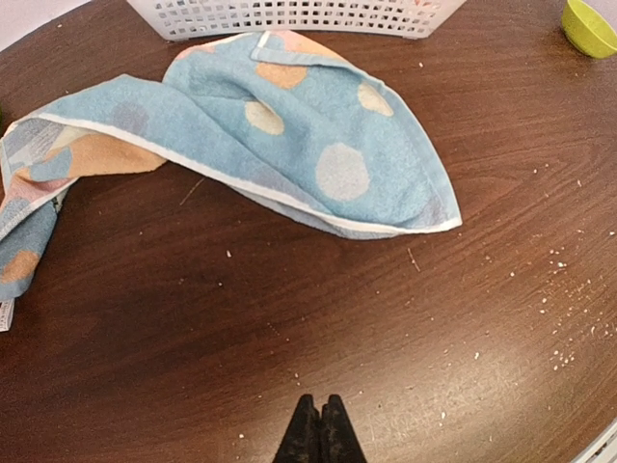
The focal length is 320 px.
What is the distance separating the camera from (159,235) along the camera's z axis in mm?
218

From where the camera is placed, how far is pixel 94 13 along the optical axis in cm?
28.2

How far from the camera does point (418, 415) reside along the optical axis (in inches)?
7.85

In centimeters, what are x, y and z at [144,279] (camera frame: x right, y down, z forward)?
(-12.4, 2.8, 21.0)

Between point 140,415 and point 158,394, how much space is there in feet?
0.077

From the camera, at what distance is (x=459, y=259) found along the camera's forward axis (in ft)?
0.755

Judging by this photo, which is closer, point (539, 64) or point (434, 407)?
point (434, 407)

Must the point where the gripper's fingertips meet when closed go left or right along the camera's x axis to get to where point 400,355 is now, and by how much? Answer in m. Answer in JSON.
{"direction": "right", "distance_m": 0.057}

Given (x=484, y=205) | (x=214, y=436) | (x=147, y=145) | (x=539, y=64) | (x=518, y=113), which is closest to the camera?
(x=214, y=436)

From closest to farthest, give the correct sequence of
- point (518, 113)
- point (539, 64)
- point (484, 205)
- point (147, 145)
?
point (147, 145), point (484, 205), point (518, 113), point (539, 64)

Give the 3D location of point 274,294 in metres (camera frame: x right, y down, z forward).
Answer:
(-0.028, 0.036, 0.214)

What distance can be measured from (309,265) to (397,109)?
5.76 inches

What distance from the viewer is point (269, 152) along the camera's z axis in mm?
224

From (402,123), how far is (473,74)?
0.127m

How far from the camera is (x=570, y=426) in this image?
0.199 m

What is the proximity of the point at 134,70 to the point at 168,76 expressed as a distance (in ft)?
0.207

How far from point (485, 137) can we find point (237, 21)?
255 millimetres

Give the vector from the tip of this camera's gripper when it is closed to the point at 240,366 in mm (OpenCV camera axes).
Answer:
(-52, 30, 108)

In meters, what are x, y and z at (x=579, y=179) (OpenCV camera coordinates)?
(0.279, -0.064, 0.262)

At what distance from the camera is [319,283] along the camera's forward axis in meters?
0.219

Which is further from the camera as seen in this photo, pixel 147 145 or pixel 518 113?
pixel 518 113

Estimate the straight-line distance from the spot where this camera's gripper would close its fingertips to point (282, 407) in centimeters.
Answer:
12.0

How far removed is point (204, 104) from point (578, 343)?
382mm

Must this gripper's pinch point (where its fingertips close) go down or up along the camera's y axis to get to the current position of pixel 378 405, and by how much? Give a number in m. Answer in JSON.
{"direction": "down", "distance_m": 0.060}

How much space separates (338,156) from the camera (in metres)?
0.224

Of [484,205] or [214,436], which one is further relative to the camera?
[484,205]

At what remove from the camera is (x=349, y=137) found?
9.37 inches
